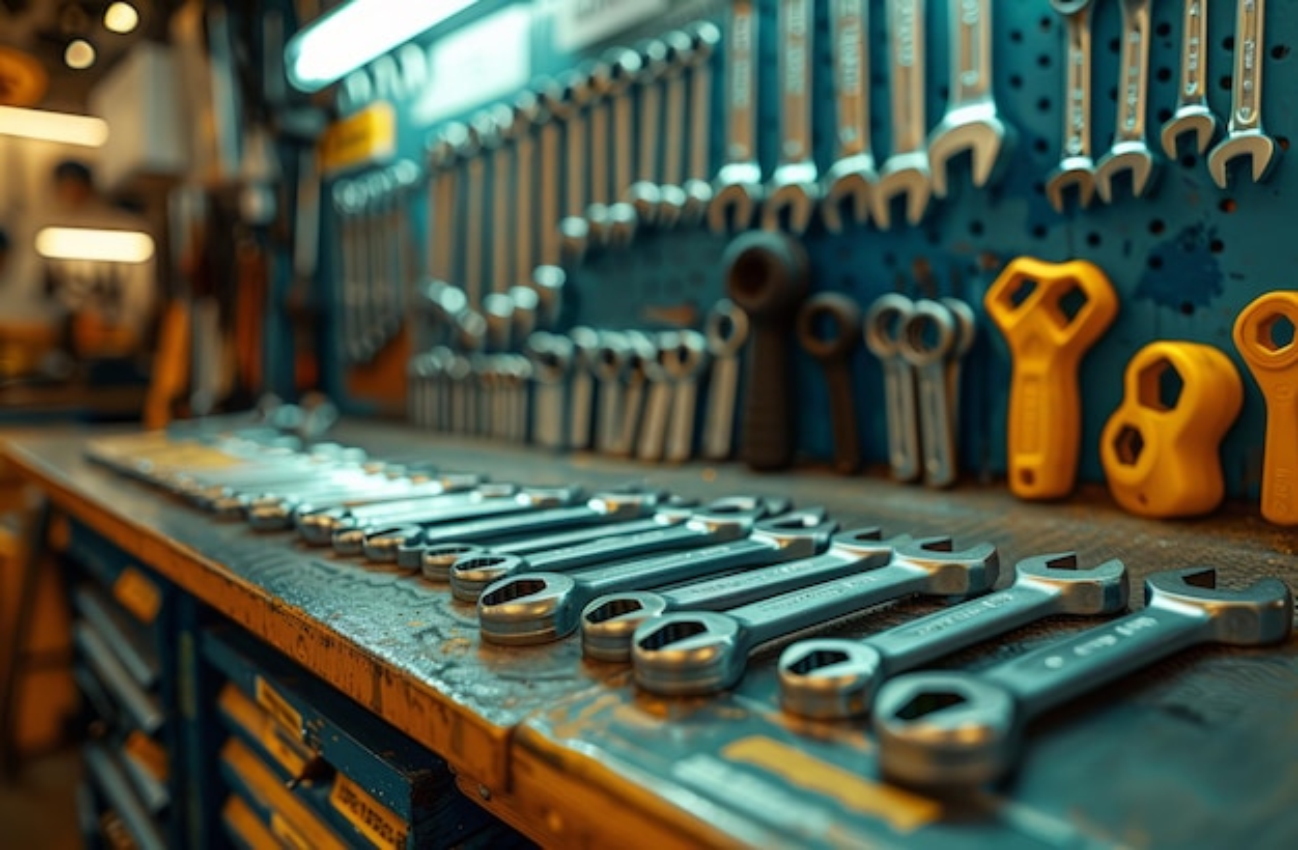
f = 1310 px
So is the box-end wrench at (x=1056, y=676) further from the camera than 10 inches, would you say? yes
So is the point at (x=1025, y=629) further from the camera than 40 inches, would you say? no
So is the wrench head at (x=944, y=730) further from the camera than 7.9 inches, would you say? yes
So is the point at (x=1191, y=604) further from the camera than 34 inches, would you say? no
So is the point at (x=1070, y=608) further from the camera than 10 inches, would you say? yes
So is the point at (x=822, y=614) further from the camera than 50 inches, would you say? no
